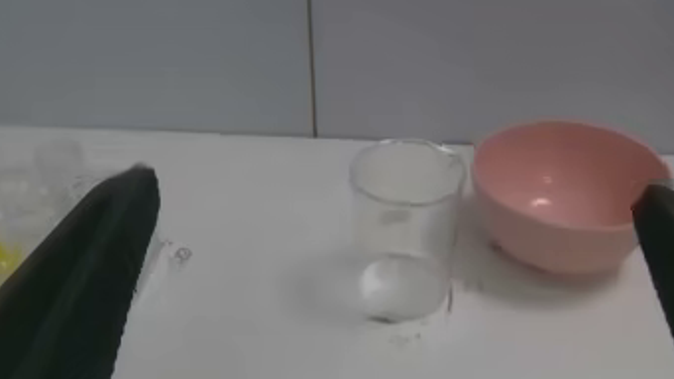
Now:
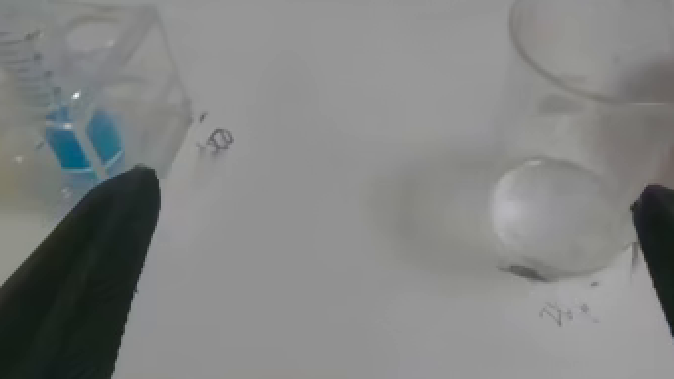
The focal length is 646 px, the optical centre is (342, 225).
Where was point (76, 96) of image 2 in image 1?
hidden
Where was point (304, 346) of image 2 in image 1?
[240, 370]
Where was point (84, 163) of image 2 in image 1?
hidden
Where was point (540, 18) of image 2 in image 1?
[369, 167]
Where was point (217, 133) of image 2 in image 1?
[180, 250]
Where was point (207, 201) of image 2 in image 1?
[175, 291]
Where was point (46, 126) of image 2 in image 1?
hidden
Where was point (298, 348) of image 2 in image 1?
[236, 372]
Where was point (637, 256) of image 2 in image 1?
[452, 304]
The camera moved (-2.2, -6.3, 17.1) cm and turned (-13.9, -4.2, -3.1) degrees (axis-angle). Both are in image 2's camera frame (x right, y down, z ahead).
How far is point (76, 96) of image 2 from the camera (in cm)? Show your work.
Match in image 1: hidden, so can't triangulate
Estimated depth ~ 27.3 cm
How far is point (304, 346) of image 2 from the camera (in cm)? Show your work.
Match in image 1: (240, 370)
Lens distortion: small
Corrected for the turn = (240, 370) rotated by (13.9, 4.2, 3.1) degrees = (287, 206)
Disparity in y = 206 - 346 = -140 px
Pixels from centre = 206 - 225 = -19 px
Depth = (focal length * move down - pixels from centre * move ahead) / disparity = (646 * (-6.3) - (-19) * 17.1) / (-140) = (-4069.8 - (-324.9)) / (-140) = -3744.9 / (-140) = 26.7 cm
